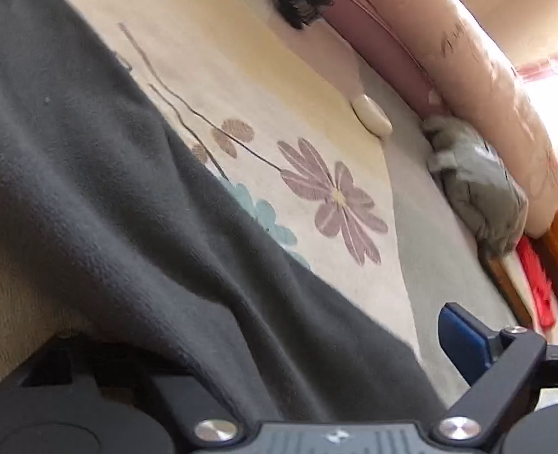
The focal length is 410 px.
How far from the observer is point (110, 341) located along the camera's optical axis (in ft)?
0.29

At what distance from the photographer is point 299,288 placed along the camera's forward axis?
164 millimetres

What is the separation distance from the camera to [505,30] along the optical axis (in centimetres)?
180.8

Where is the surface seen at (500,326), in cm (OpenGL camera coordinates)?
(24.2, -11.3, -40.4)

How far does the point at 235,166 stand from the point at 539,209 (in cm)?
87.8

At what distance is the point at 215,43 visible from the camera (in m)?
0.28

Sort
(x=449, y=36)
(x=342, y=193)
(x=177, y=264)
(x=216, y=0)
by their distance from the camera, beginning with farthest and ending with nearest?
1. (x=449, y=36)
2. (x=216, y=0)
3. (x=342, y=193)
4. (x=177, y=264)

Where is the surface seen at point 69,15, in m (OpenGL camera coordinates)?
(-0.100, 0.094, -0.157)

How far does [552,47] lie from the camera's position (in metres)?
1.46

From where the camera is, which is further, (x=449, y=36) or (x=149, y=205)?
(x=449, y=36)

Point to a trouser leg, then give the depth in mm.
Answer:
(63, 146), 119 mm

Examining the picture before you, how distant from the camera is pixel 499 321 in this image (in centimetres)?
41.0

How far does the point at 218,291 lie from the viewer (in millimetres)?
126

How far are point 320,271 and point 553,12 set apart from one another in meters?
2.19

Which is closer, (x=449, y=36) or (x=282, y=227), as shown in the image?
(x=282, y=227)

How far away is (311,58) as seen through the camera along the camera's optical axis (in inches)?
17.21

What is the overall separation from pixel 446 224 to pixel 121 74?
1.282ft

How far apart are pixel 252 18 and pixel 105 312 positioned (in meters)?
0.36
